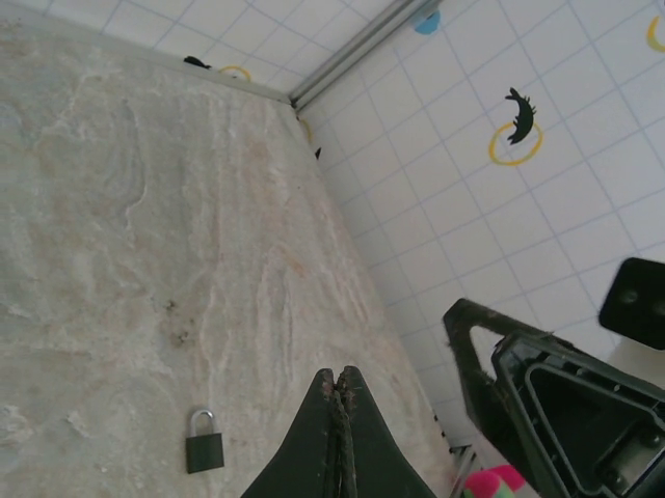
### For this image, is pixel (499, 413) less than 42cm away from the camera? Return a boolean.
true

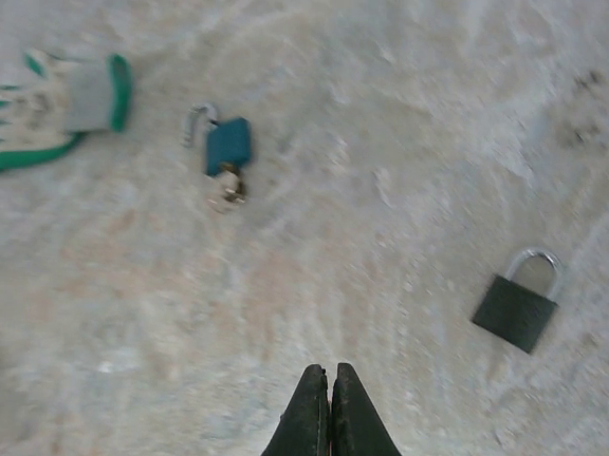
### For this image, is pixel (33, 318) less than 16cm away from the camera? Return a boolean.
false

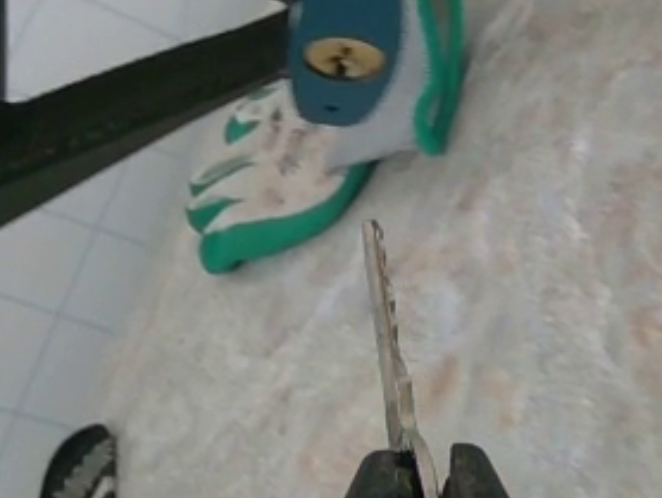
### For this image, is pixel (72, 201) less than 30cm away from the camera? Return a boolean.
false

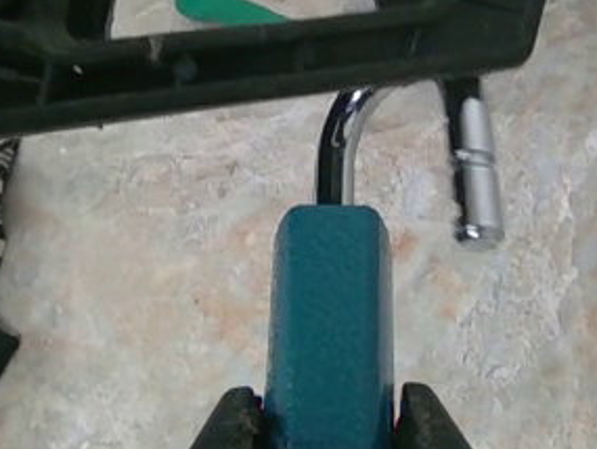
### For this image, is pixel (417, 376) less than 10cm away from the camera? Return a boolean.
false

